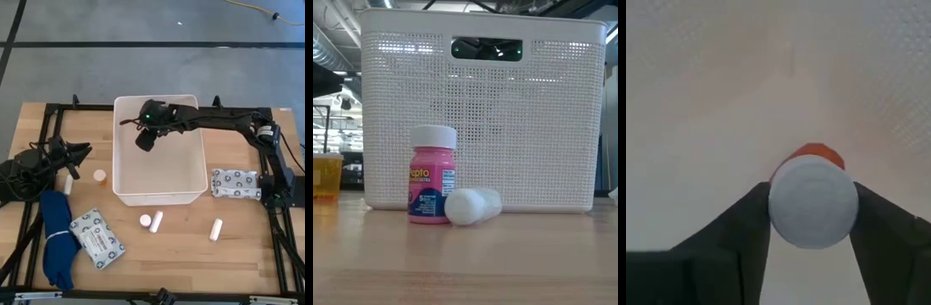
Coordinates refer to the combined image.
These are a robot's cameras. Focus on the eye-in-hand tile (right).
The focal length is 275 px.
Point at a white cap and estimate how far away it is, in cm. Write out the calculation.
Position in the image: (813, 203)
Opposite edges: (770, 218), (852, 179)
Size in the image = √((852 - 770)² + (218 - 179)²) = 91 px
Actual size ≈ 3.0 cm
Depth = focal length × actual size / size in the image = 275 × 3.0 / 91 = 9.1 cm
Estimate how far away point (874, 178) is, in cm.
19.0
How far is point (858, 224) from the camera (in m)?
0.088
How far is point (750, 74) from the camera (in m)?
0.181
